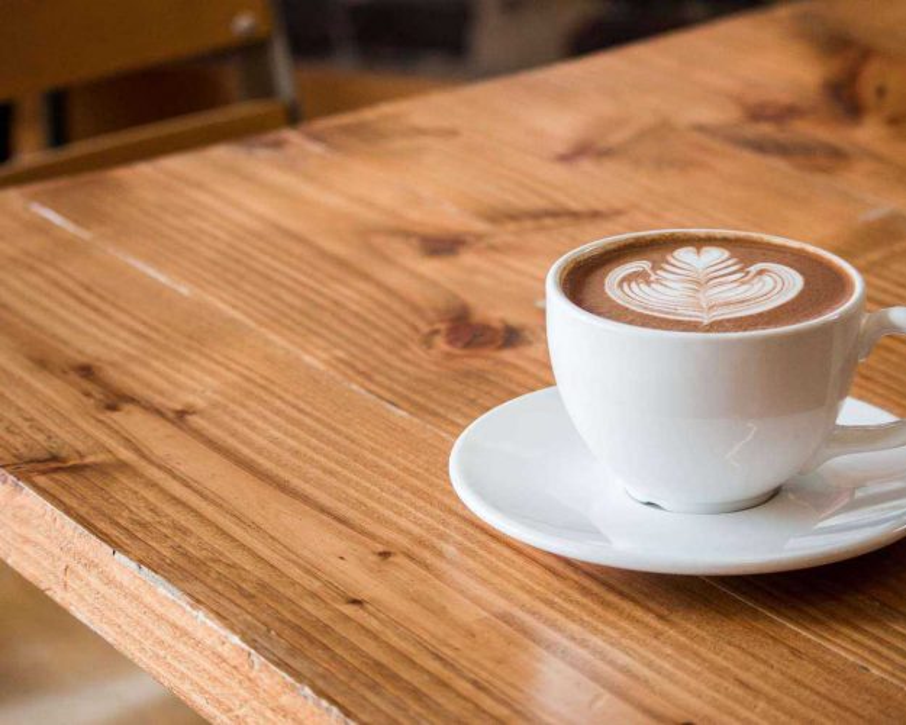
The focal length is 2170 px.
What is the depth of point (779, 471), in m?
0.64
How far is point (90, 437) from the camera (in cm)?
71.4
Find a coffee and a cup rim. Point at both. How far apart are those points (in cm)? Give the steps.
Coffee: pixel (706, 283), depth ≈ 64.7 cm
Cup rim: pixel (705, 335), depth ≈ 61.1 cm
Gap in the image plane ≈ 1.7 cm
Depth gap = 64.7 - 61.1 = 3.6 cm
Distance = √(gap in the image plane² + depth gap²) = √(1.7² + 3.6²) = 4.0 cm
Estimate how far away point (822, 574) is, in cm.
62.9
